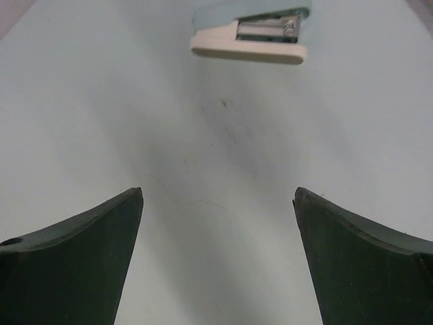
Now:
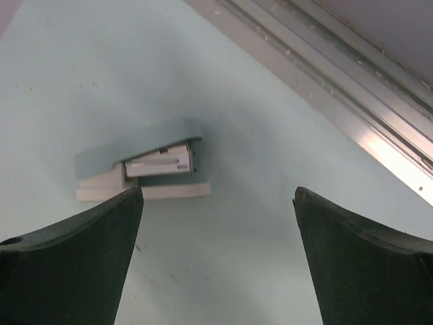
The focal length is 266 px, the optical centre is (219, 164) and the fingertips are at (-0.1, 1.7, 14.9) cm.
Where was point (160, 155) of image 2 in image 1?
[273, 20]
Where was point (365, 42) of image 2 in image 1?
out of view
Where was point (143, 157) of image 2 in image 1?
[258, 20]
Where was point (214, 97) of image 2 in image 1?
out of view
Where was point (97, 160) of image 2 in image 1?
[217, 15]
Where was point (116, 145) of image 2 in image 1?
[235, 5]
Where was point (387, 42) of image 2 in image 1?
out of view
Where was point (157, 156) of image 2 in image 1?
[270, 20]
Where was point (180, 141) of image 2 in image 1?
[294, 11]
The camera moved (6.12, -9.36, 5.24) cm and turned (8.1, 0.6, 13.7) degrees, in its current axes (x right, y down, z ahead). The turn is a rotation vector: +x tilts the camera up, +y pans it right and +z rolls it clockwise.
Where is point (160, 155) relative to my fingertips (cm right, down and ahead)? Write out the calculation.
In image 1: (273, 20)
Lens distortion: small
Corrected for the turn = (273, 20) rotated by (-8.1, -0.6, -13.7) degrees = (238, 58)
Disparity in y = 58 - 155 = -97 px
Pixels from centre = 58 - 164 = -106 px
Depth = (focal length * move down - pixels from centre * move ahead) / disparity = (266 * (-9.36) - (-106) * 5.24) / (-97) = (-2489.76 - (-555.44)) / (-97) = -1934.32 / (-97) = 19.9 cm
Right of the camera = (x - centre x) * depth / focal length = (160 - 219) * 19.9 / 266 = -4.4 cm
Down from the camera = (y - centre y) * depth / focal length = (155 - 164) * 19.9 / 266 = -0.7 cm
From the fingertips = (right, down, depth) - fingertips = (-4.4, -0.7, 19.9) - (-0.1, 1.7, 14.9) = (-4.3, -2.4, 5.0) cm
Is that point where the fingertips would close? no
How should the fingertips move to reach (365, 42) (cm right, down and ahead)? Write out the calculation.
In image 1: out of view, so can't triangulate
Depth by eye ~ 17.3 cm
Right of the camera ~ 9.7 cm
Down from the camera ~ -8.0 cm
From the fingertips = (right, down, depth) - fingertips = (9.7, -8.0, 17.3) - (-0.1, 1.7, 14.9) = (9.8, -9.7, 2.4) cm
Is that point where the fingertips would close? no
